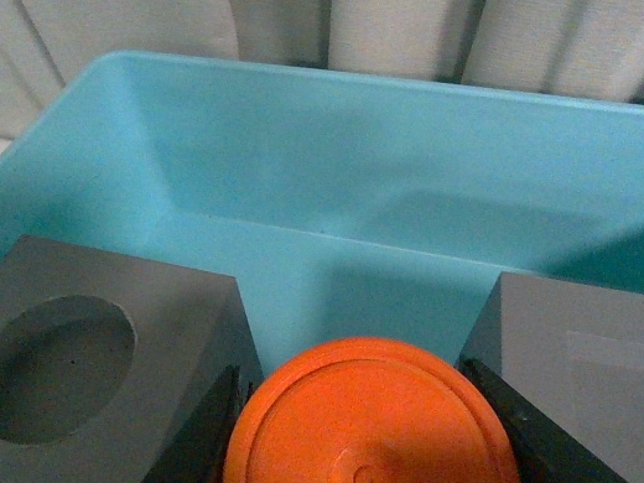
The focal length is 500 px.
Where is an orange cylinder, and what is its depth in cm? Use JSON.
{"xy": [370, 448], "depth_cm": 8.0}
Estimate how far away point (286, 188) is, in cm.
27.5
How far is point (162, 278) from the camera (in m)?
0.175
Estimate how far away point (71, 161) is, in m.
0.226
